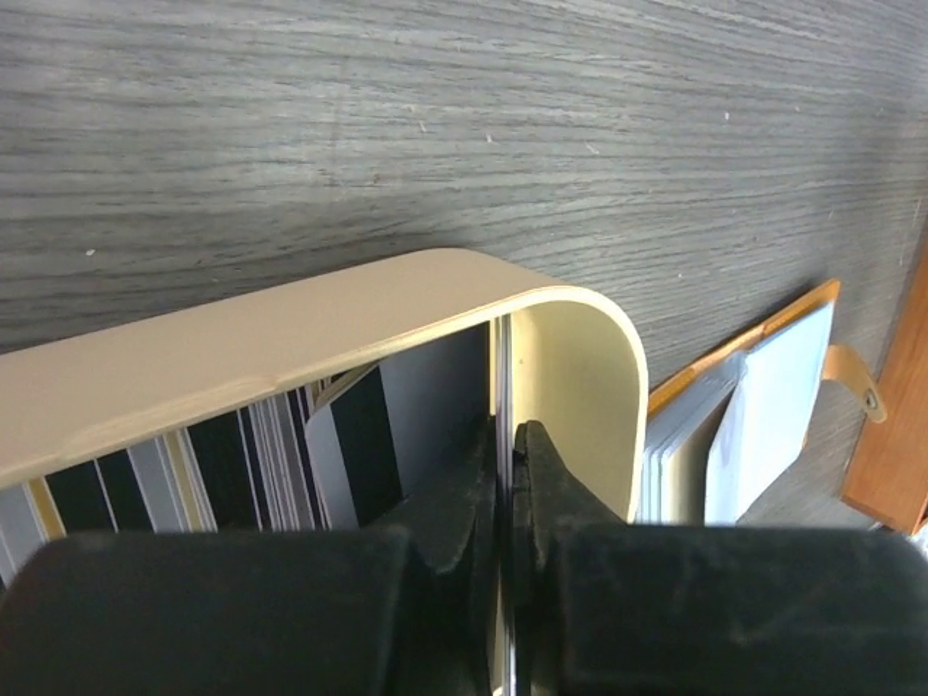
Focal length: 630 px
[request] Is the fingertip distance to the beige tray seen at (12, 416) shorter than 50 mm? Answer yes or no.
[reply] no
